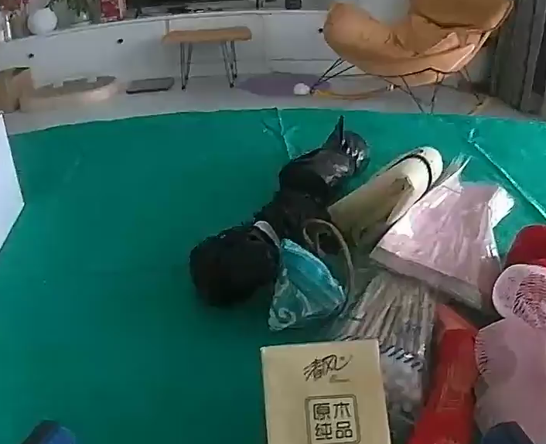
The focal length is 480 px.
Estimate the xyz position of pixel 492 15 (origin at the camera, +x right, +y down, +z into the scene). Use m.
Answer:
(1.011, -1.003, 1.938)

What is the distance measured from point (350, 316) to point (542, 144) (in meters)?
0.500

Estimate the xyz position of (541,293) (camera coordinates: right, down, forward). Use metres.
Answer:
(0.127, 0.030, 0.198)

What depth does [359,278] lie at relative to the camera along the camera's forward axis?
0.999 feet

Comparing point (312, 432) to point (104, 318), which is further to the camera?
point (104, 318)

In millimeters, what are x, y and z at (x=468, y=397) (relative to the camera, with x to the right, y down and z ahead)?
(96, 83, 208)

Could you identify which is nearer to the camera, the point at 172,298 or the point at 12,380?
the point at 12,380

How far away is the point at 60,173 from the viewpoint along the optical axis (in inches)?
19.69

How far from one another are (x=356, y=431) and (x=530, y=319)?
0.095 metres

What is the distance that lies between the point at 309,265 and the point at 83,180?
0.306 metres

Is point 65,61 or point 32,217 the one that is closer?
point 32,217

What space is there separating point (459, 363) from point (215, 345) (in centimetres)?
14.4

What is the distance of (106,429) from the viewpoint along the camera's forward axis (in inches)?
8.94

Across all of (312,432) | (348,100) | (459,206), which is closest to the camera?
(312,432)

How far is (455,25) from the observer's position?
2077mm

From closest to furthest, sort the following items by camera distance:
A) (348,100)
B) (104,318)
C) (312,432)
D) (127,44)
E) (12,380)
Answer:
(312,432), (12,380), (104,318), (348,100), (127,44)

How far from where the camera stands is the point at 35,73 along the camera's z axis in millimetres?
2727

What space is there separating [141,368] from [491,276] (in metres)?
0.241

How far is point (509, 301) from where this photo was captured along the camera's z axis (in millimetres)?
214

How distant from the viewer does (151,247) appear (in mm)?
374

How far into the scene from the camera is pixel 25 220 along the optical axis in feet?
1.364

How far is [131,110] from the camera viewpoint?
2.371 meters

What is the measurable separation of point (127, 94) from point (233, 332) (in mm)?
2591
